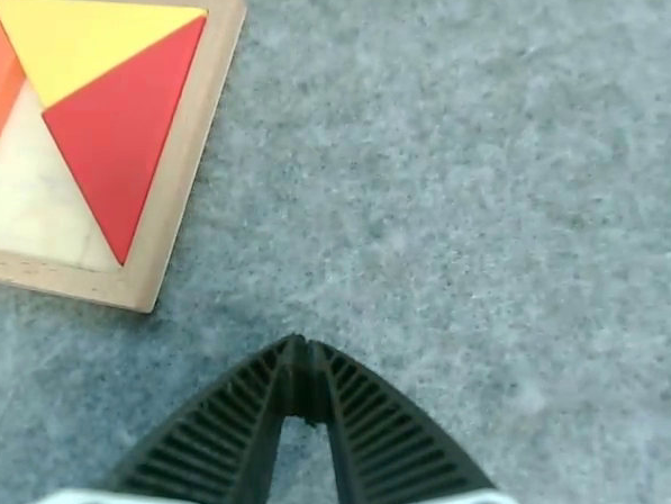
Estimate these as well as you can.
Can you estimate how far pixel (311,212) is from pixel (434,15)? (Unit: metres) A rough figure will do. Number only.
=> 0.09
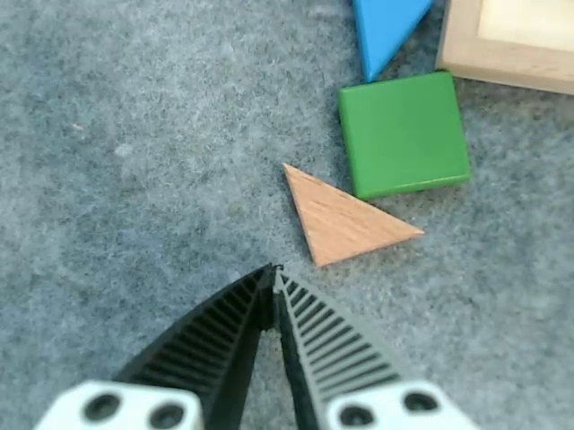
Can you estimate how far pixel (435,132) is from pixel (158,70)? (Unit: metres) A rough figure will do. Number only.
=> 0.10
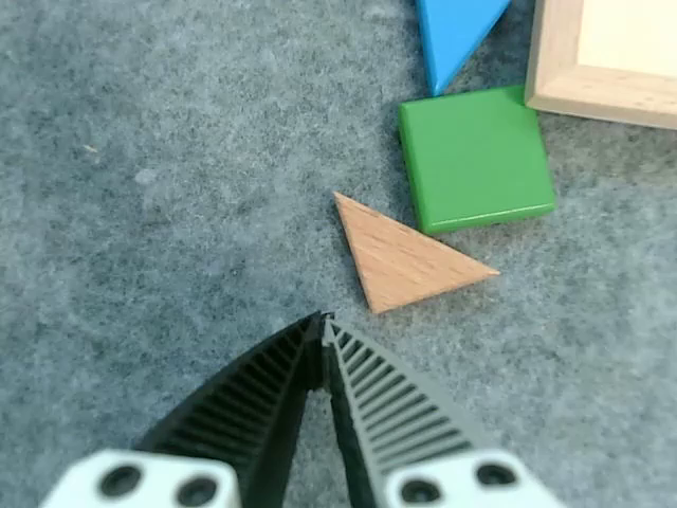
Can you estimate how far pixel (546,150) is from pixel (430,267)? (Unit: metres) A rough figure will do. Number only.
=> 0.05
